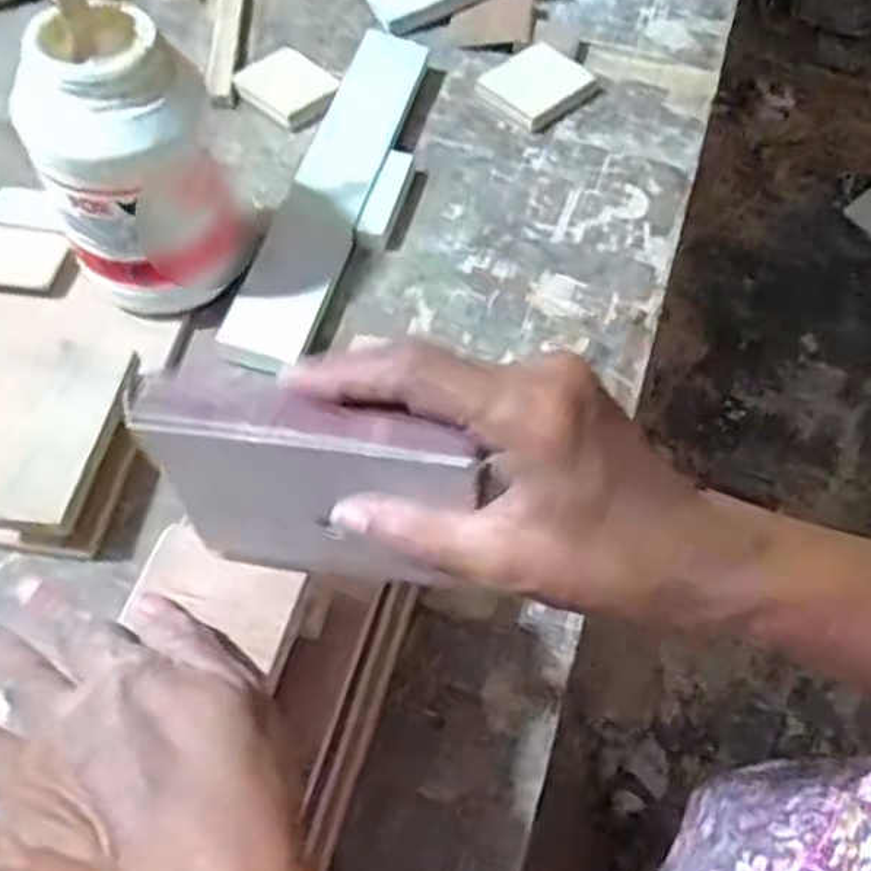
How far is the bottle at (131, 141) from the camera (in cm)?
49.2
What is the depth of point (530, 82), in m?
0.69
